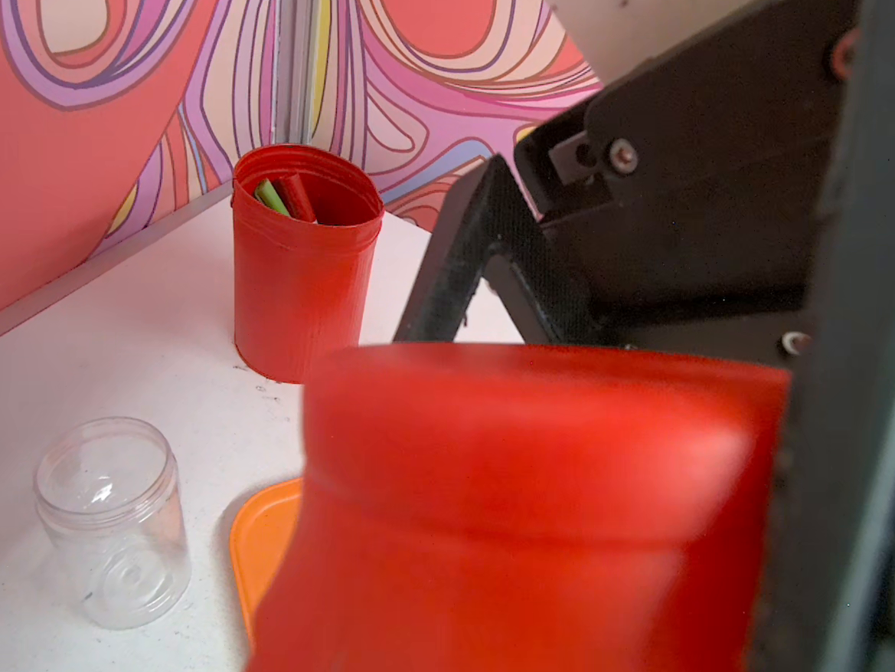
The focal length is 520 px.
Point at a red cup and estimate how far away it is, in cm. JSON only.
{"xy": [302, 265], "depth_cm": 36.8}
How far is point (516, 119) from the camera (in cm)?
63.5
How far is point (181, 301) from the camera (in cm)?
46.5
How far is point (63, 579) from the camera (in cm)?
30.1
